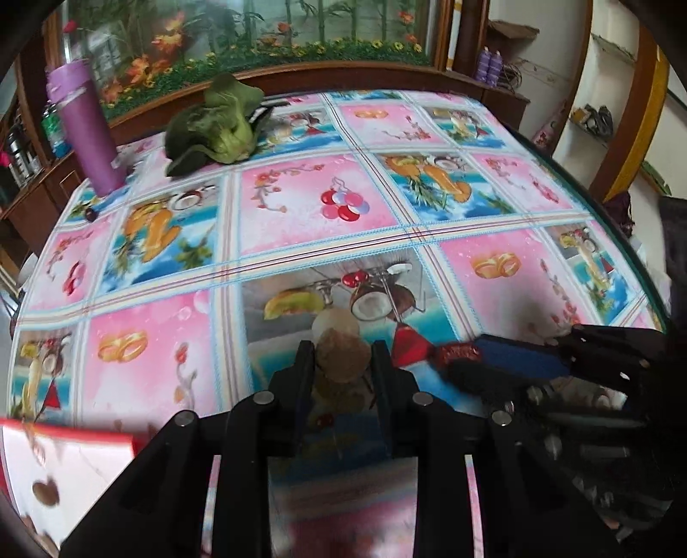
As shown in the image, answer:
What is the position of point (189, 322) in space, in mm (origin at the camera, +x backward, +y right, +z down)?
(-149, -97, 25)

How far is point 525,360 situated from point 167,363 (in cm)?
20.2

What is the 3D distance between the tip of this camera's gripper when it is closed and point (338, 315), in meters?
0.03

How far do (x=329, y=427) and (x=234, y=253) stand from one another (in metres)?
0.14

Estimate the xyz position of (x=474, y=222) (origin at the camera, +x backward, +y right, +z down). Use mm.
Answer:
(-208, 118, -53)

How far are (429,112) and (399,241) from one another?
319mm

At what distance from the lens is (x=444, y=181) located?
245 millimetres

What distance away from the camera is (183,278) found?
0.17 meters

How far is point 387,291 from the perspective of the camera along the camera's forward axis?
0.542 feet

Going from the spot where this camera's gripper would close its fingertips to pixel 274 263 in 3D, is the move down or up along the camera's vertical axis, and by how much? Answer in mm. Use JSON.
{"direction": "up", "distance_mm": 48}

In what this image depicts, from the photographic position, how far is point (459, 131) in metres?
0.34

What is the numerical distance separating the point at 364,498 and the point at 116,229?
1.039ft

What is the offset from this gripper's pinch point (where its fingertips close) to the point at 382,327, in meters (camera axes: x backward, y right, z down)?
(-0.021, 0.025, -0.009)

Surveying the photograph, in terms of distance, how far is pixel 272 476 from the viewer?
10.2 centimetres

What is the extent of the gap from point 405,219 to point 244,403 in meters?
0.18

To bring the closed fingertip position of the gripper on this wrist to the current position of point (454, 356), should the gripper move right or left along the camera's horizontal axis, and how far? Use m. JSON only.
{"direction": "right", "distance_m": 0.058}

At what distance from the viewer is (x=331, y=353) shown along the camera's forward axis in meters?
0.12

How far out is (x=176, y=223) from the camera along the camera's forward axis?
0.665 feet

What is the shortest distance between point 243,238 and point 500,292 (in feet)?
0.64

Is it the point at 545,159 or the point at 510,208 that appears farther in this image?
the point at 545,159

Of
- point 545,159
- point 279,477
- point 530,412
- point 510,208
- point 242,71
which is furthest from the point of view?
point 242,71

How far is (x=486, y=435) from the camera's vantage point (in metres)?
0.06

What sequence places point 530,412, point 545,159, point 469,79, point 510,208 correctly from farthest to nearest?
point 469,79 → point 545,159 → point 510,208 → point 530,412

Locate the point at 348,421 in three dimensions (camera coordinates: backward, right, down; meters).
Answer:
(-0.121, 0.004, 0.070)

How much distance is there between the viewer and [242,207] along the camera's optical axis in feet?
0.70

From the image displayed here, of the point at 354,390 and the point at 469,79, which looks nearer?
the point at 354,390
